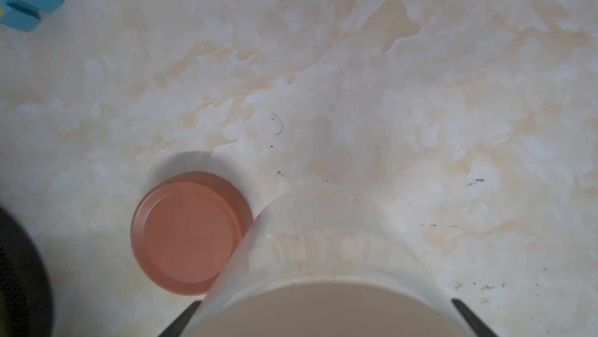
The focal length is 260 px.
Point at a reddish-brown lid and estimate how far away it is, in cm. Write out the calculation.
Location: (193, 216)
Edges: (152, 280), (219, 177)
Apparent span = √((219 - 152)² + (280 - 177)²) = 123 px
True span ≈ 8.3 cm
Distance from the camera = focal length × true span / apparent span = 260 × 8.3 / 123 = 17.5 cm
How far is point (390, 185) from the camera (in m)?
0.198
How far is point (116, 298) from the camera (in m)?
0.209
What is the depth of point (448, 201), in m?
0.200
